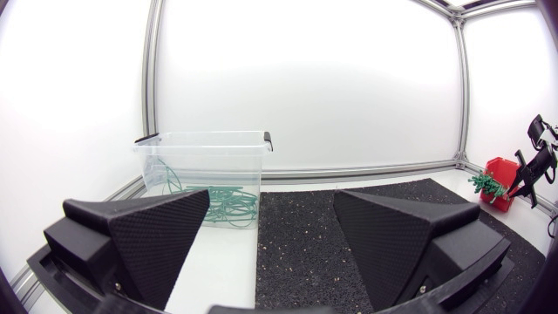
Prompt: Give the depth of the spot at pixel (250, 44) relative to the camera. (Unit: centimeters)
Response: I'd estimate 56.8 cm.

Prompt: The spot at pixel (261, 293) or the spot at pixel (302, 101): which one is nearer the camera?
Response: Looks like the spot at pixel (261, 293).

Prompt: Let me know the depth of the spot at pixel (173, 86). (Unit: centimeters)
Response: Depth: 58.4 cm.

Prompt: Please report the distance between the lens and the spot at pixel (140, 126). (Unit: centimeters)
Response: About 54.0 cm from the camera.

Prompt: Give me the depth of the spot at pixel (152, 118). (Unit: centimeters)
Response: Around 56.0 cm.

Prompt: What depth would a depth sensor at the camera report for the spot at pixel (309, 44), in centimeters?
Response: About 57.4 cm from the camera.

